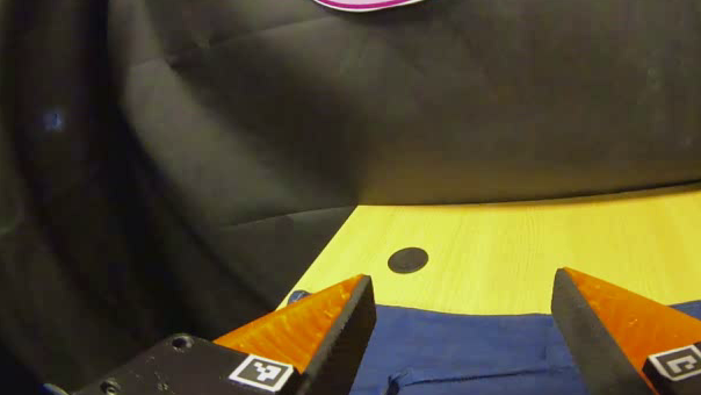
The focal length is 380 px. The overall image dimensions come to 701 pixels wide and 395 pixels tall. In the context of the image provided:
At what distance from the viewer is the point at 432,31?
0.37 meters

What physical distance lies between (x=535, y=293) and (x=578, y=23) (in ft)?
1.09

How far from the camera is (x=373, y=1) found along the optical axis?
1.215 ft

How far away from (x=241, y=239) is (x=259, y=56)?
0.41m

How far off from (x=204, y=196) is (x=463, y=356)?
1.838ft

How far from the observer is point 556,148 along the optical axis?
1.307ft

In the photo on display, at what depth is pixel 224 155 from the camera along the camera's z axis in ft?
2.07

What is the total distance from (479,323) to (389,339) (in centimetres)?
9.3

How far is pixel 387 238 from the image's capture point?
1.715 feet

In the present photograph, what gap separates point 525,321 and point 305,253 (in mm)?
469

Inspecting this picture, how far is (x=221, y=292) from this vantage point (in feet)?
2.50

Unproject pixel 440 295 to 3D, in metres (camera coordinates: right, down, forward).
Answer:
(0.093, 0.129, 0.401)

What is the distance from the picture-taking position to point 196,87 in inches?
22.20

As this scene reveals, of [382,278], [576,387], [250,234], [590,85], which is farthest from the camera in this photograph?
[250,234]

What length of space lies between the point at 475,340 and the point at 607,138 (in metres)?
0.31

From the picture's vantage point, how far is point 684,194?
33.9 cm

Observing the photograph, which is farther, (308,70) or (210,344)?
(308,70)

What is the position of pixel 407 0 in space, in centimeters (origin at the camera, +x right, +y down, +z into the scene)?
(5.3, -24.4, 35.3)

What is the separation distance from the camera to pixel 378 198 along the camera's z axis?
579 mm

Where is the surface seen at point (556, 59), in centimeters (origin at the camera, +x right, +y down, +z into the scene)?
(21.7, -16.4, 32.5)

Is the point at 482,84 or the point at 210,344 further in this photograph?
the point at 482,84

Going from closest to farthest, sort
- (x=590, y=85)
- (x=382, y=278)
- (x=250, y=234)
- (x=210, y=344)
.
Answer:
(x=210, y=344), (x=590, y=85), (x=382, y=278), (x=250, y=234)

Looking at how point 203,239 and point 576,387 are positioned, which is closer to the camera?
point 576,387
